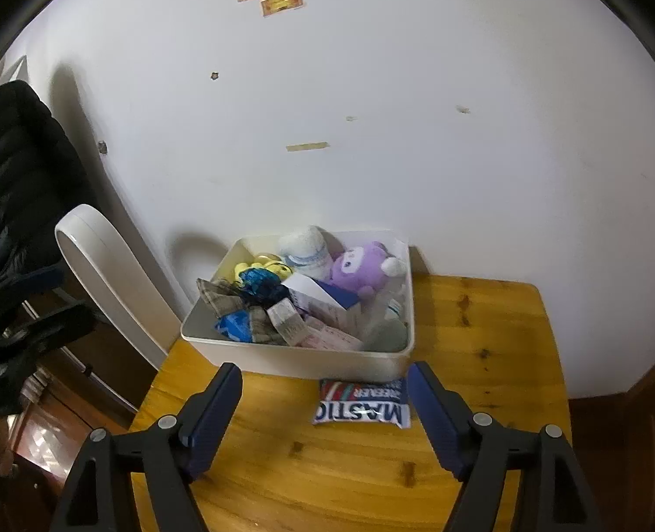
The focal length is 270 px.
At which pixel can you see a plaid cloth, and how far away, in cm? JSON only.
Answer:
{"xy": [222, 298], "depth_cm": 33.9}

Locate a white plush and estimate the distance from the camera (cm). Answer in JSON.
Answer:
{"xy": [305, 247], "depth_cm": 41.5}

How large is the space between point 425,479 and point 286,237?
0.389m

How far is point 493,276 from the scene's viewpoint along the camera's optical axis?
1.419ft

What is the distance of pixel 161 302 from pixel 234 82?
406 millimetres

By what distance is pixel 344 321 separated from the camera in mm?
354

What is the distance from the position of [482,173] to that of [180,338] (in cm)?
59.7

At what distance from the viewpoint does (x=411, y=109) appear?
1.020ft

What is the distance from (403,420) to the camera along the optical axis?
0.259 metres

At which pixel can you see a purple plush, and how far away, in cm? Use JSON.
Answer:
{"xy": [361, 270], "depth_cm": 38.9}

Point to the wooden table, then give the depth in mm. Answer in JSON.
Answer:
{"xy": [366, 487], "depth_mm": 222}

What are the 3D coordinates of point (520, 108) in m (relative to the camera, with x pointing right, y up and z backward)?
(0.265, 0.226, -0.252)

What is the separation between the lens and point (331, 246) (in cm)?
49.3

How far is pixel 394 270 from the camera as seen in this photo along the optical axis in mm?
368

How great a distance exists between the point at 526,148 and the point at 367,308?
342 millimetres

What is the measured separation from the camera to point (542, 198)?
31.7cm

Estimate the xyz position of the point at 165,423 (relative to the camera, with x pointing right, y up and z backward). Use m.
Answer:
(-0.051, -0.049, -0.063)

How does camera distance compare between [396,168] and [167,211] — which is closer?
[396,168]

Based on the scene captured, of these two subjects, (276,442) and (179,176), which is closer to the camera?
(276,442)

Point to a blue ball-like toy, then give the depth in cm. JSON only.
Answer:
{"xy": [257, 278], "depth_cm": 38.3}

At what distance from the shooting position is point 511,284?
41.6 cm

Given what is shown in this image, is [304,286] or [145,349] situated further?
[145,349]

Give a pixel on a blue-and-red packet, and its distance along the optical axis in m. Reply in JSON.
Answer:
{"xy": [361, 407], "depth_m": 0.276}
